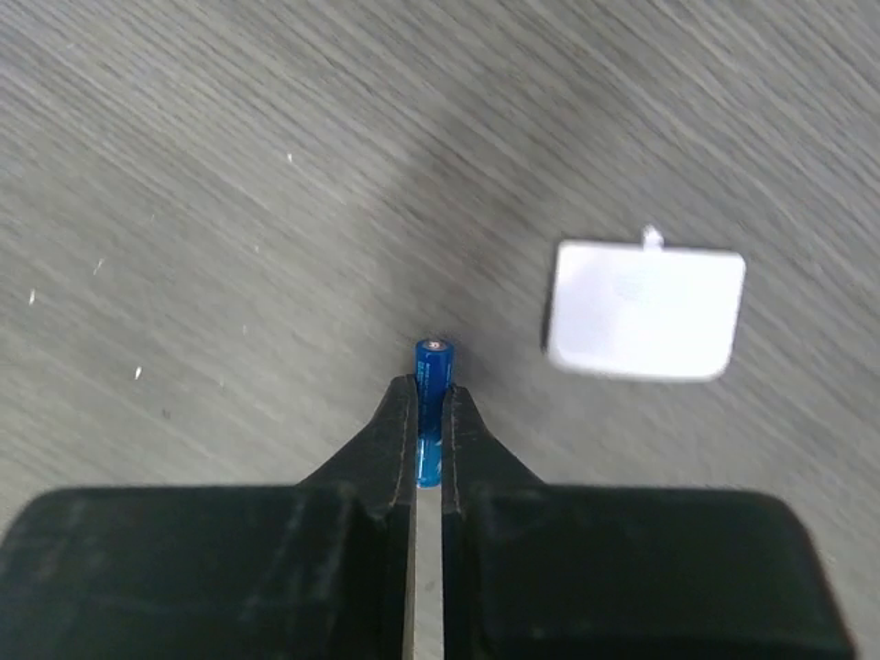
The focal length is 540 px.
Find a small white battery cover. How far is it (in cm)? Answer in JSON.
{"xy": [640, 312], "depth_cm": 14.3}
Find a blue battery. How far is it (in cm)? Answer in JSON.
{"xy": [435, 356], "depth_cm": 14.2}
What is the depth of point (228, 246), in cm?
14.4
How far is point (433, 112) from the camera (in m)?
0.132
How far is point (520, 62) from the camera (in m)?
0.128
